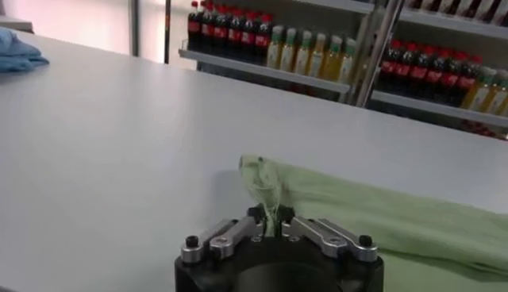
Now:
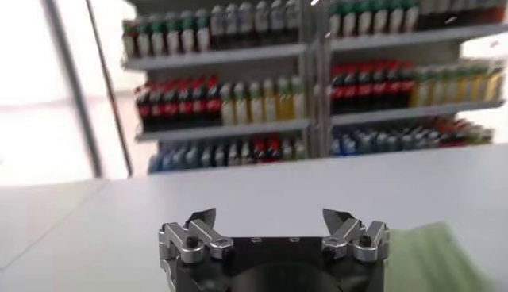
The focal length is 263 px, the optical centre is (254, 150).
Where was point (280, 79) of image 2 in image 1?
[335, 36]
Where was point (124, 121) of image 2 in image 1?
[172, 34]
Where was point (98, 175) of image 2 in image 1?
[134, 83]
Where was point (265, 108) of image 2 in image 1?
[311, 60]
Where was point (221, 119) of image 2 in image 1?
[265, 58]
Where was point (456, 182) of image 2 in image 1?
[478, 158]
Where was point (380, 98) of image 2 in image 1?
[433, 88]
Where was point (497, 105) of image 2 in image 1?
out of view
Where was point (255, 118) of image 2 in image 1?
[298, 68]
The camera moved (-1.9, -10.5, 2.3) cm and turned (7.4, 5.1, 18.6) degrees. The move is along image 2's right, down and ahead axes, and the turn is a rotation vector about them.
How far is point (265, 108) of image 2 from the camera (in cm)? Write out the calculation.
Match in image 1: (311, 60)
Lens distortion: small
Corrected for the turn = (311, 60) rotated by (-7.4, -5.1, -18.6) degrees = (261, 88)
Parallax in y = 88 - 108 = -20 px
Pixels from centre = 88 - 150 = -62 px
Depth = (focal length × move down - pixels from centre × move ahead) / parallax = (263 × (-10.5) - (-62) × 2.3) / (-20) = (-2761.5 - (-142.6)) / (-20) = -2618.9 / (-20) = 130.9 cm
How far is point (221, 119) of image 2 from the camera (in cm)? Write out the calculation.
Match in image 1: (265, 58)
Lens distortion: small
Corrected for the turn = (265, 58) rotated by (-7.4, -5.1, -18.6) degrees = (218, 99)
Parallax in y = 99 - 119 = -20 px
Pixels from centre = 99 - 150 = -51 px
Depth = (focal length × move down - pixels from centre × move ahead) / parallax = (263 × (-10.5) - (-51) × 2.3) / (-20) = (-2761.5 - (-117.3)) / (-20) = -2644.2 / (-20) = 132.2 cm
